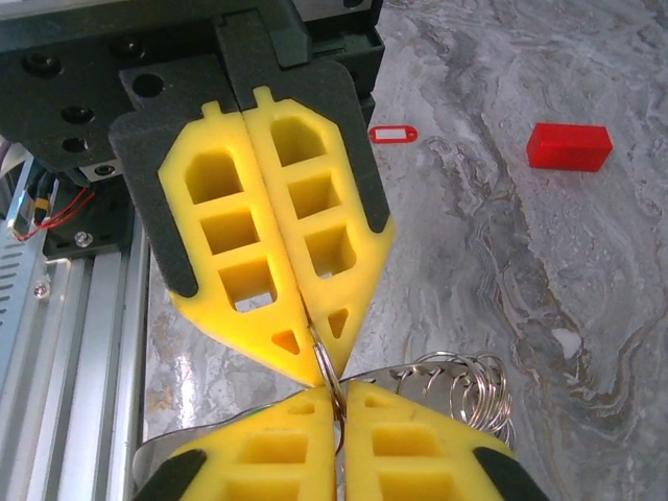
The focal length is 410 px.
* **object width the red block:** 0.04 meters
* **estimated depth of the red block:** 0.35 meters
